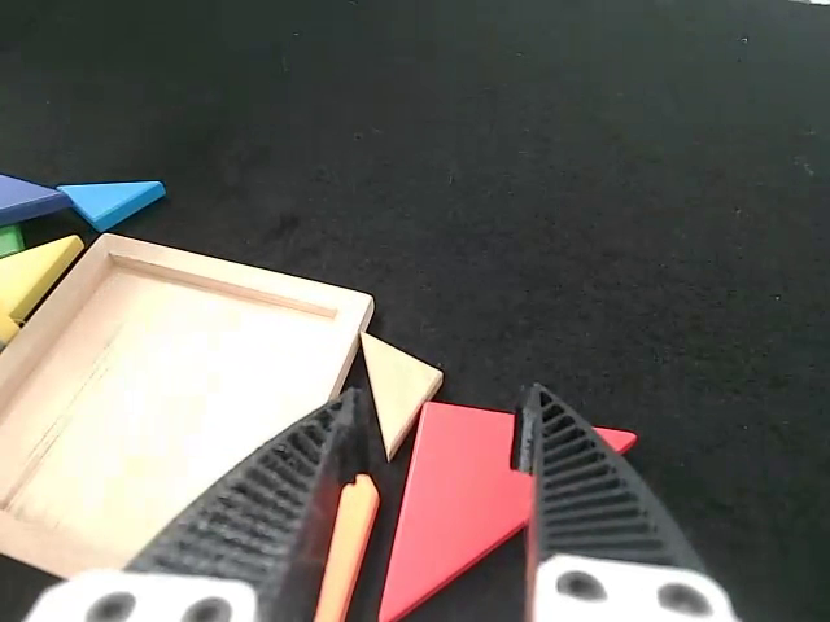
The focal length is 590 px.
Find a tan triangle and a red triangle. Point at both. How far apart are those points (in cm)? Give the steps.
Tan triangle: at (397, 390), depth: about 19.1 cm
Red triangle: at (468, 491), depth: about 17.1 cm
Gap in the image plane: about 3.4 cm
Depth gap = 19.1 - 17.1 = 2.0 cm
Straight-line distance = sqrt(gap in the image plane^2 + depth gap^2) = sqrt(3.4^2 + 2.0^2) = 3.9 cm
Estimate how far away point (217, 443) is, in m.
0.188
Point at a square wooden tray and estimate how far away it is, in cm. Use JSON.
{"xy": [169, 401], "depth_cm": 19.7}
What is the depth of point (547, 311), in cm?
21.1
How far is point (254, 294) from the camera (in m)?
0.216
